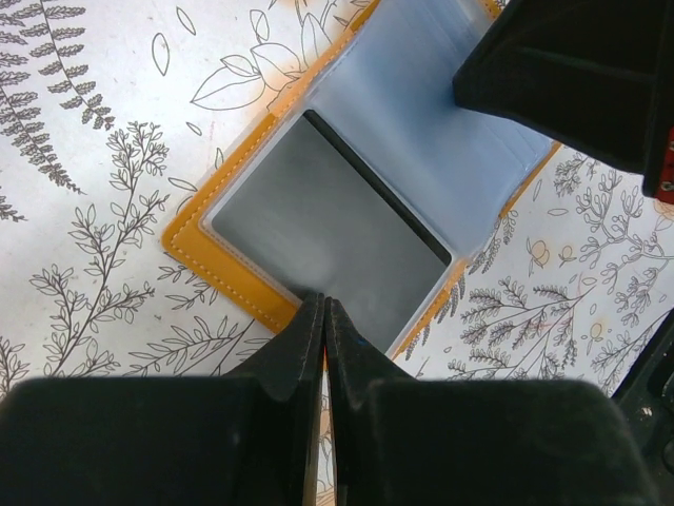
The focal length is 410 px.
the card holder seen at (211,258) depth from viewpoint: 14.3 centimetres.
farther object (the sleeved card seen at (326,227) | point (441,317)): Point (441,317).
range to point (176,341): 14.6 centimetres.
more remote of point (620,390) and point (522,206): Point (620,390).
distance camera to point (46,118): 12.2 centimetres.
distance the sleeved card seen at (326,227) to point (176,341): 6.7 centimetres.
